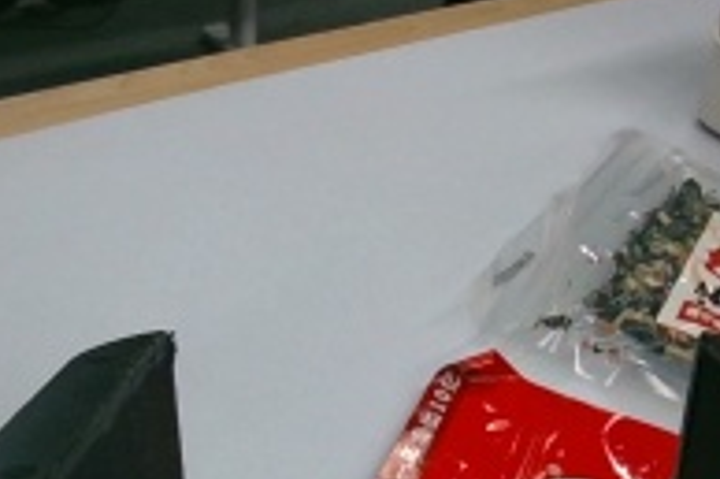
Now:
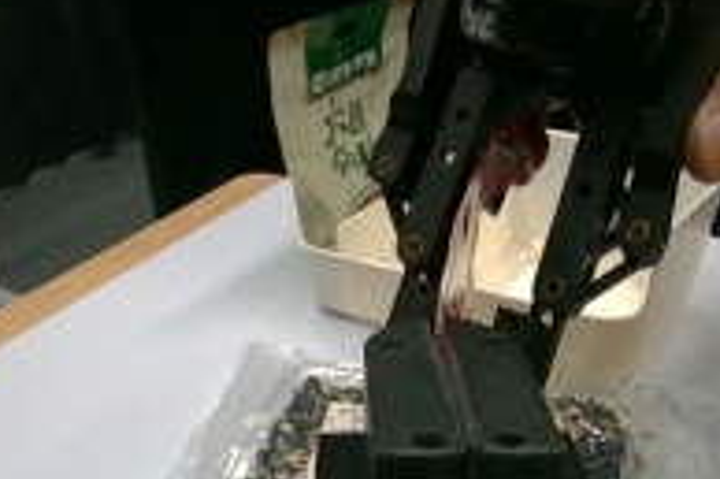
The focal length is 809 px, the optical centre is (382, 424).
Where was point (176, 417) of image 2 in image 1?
[532, 177]
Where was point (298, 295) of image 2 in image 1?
[674, 101]
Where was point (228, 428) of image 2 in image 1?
[596, 202]
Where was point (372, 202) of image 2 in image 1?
out of view
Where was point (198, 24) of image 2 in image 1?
out of view
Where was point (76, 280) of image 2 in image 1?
[430, 20]
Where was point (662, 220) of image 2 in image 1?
moved
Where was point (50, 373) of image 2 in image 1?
[404, 95]
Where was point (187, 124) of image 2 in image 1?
out of view
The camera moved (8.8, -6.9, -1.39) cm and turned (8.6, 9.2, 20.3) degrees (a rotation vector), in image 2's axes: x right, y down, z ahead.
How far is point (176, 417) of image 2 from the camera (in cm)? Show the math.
In image 1: (532, 177)
Lens distortion: small
Corrected for the turn = (532, 177) rotated by (-8.6, -9.2, -20.3) degrees = (330, 292)
Shift in x = 330 - 176 = 154 px
Pixels from centre = 330 - 382 = -52 px
Depth = (focal length * move right - pixels from centre * move ahead) / shift = (809 * 8.8 - (-52) * (-1.39)) / 154 = (7119.2 - 72.28) / 154 = 7046.92 / 154 = 45.8 cm
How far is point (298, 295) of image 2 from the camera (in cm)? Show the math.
In image 1: (674, 101)
Lens distortion: small
Corrected for the turn = (674, 101) rotated by (-8.6, -9.2, -20.3) degrees = (428, 189)
Shift in x = 428 - 298 = 130 px
Pixels from centre = 428 - 382 = 46 px
Depth = (focal length * move right - pixels from centre * move ahead) / shift = (809 * 8.8 - 46 * (-1.39)) / 130 = (7119.2 - (-63.94)) / 130 = 7183.14 / 130 = 55.3 cm
